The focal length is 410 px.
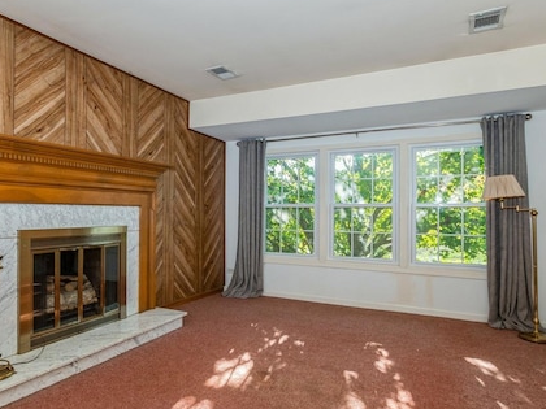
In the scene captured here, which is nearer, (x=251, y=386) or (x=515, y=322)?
(x=251, y=386)

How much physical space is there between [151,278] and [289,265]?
217 cm

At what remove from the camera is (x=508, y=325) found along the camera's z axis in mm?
4346

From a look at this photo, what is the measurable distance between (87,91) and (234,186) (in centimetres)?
275

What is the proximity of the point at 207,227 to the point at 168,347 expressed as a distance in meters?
2.31

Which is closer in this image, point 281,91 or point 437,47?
point 437,47

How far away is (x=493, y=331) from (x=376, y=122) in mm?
2455

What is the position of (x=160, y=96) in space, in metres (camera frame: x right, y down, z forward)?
(-1.28, -1.22, 4.51)

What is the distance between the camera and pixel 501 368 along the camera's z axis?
3252mm

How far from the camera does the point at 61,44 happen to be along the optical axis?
127 inches

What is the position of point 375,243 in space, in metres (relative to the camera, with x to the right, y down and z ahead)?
(1.25, 0.49, 5.27)

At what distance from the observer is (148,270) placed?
3991mm

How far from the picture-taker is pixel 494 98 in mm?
3948

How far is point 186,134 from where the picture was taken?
197 inches

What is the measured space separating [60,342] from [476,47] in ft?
13.5

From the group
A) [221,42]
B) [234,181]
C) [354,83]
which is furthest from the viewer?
[234,181]

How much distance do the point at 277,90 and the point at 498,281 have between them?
306 centimetres

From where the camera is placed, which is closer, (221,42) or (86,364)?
(86,364)

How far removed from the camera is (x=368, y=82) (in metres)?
4.14

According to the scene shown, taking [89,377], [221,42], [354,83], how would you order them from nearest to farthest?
[89,377], [221,42], [354,83]

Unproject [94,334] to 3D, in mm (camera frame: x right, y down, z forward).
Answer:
(-1465, 1064, 3177)

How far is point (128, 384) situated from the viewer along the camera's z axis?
2570mm

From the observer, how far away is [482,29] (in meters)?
3.27
